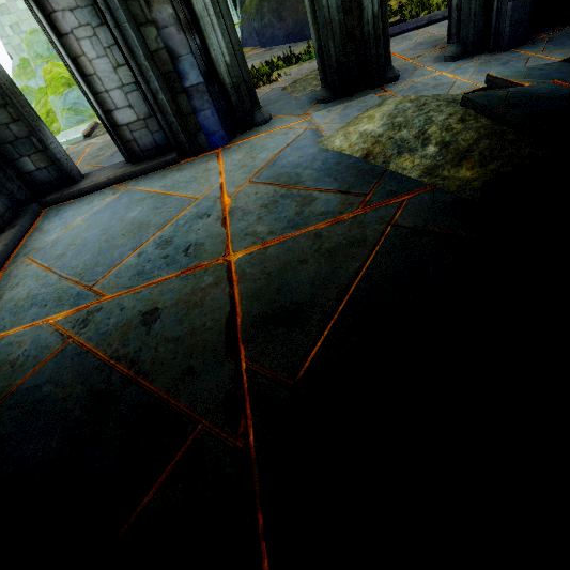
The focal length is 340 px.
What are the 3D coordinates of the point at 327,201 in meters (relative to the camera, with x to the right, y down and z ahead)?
(0.43, -0.84, 3.33)

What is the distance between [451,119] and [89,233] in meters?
4.28

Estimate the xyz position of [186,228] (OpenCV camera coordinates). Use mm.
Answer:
(-1045, -625, 3725)

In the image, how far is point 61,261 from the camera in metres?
3.97

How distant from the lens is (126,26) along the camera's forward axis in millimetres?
4054

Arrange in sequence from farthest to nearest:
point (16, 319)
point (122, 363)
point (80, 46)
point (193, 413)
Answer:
point (80, 46) > point (16, 319) > point (122, 363) > point (193, 413)

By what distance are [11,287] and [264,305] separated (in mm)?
3057

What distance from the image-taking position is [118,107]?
4.71m

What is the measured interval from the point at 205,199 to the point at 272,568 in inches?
138

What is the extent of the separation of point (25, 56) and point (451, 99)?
53683 mm

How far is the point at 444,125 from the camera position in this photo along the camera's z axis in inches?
127

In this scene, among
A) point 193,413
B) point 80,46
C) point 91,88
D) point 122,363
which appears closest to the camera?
point 193,413

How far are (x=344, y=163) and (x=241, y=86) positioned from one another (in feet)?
8.03

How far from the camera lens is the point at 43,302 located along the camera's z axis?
11.4ft

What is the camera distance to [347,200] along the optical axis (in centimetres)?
325

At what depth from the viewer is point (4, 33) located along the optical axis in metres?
38.4

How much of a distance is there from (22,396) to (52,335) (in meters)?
0.56

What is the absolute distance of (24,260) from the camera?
4254 mm

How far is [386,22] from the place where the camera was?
15.7 feet

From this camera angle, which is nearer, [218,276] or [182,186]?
[218,276]

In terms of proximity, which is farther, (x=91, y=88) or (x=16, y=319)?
(x=91, y=88)

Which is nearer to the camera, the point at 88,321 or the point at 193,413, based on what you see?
the point at 193,413

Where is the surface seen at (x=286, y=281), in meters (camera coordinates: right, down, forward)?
(0.02, -0.04, 2.70)
